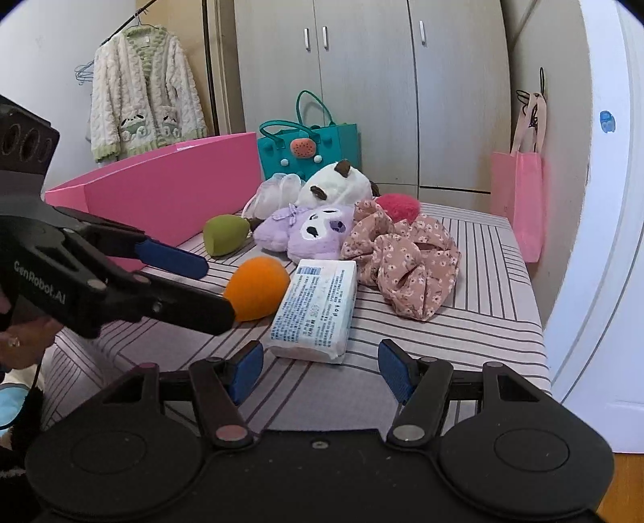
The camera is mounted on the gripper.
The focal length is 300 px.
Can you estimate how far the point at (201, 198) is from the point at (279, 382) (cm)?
28.3 centimeters
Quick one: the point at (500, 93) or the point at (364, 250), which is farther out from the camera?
the point at (500, 93)
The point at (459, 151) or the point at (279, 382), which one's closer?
the point at (279, 382)
